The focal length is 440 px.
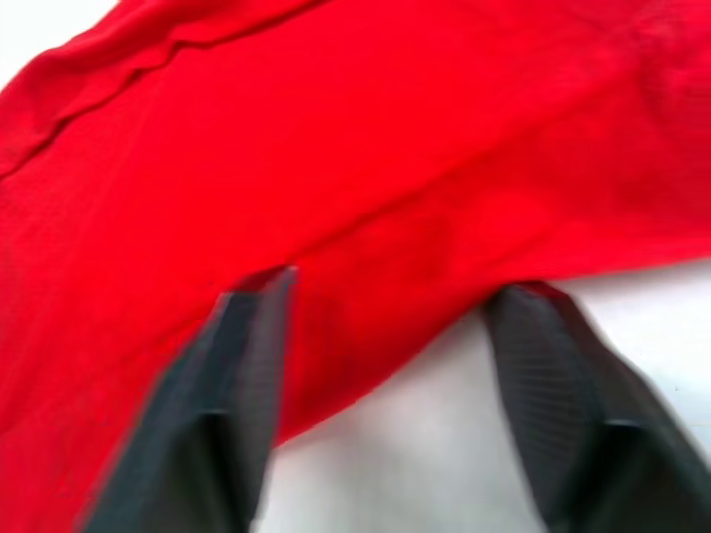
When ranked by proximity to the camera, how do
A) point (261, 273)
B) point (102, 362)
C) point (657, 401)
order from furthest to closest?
point (102, 362), point (261, 273), point (657, 401)

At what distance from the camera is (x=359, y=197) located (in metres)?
0.120

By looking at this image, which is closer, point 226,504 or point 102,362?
point 226,504

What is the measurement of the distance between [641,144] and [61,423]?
0.186 meters

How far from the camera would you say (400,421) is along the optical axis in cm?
9.5

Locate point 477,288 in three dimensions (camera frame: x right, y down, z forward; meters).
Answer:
(0.027, 0.006, 0.097)

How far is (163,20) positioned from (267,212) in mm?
120

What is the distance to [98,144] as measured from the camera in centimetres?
20.3

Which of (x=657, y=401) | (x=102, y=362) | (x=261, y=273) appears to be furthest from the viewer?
(x=102, y=362)

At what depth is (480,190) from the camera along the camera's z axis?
0.349ft

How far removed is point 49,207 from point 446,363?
20.0 cm

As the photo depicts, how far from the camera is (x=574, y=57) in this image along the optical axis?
0.107 metres

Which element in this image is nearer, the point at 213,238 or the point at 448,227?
the point at 448,227

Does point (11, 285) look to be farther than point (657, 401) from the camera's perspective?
Yes

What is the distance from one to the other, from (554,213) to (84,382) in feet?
0.503

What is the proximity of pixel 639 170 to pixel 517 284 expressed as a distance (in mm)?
41

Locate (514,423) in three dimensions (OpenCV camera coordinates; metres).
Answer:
(0.029, 0.029, 0.079)

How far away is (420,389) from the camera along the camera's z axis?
95 millimetres

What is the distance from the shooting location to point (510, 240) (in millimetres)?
98

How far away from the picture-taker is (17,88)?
0.693ft

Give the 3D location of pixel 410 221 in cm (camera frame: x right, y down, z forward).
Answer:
(1.4, -1.1, 11.2)

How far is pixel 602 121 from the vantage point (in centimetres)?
10.1

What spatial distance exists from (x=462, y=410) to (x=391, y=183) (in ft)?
0.197
